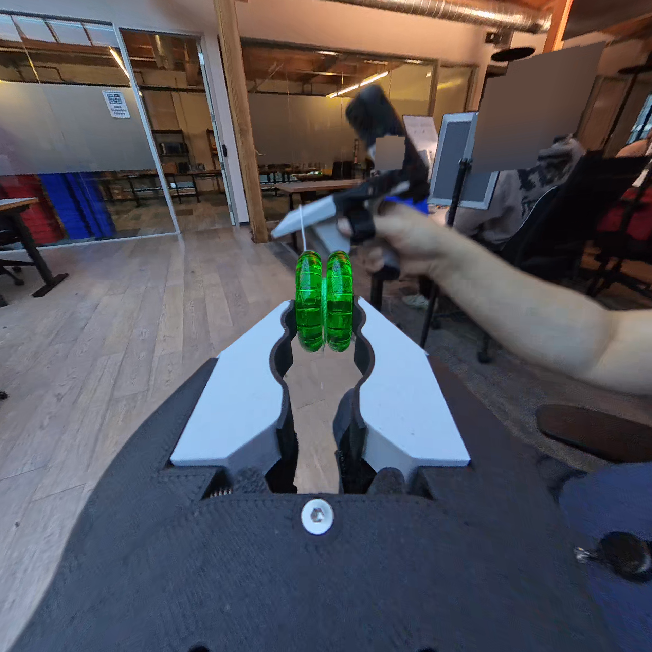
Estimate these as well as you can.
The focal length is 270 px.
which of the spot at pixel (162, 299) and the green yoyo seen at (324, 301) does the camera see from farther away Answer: spot at pixel (162, 299)
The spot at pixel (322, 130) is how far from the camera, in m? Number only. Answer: 4.63
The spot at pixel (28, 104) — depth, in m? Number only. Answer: 3.26
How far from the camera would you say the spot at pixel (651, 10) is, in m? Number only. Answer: 3.25
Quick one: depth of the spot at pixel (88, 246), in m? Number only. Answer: 3.93
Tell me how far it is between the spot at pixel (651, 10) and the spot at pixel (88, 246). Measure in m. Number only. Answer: 7.77
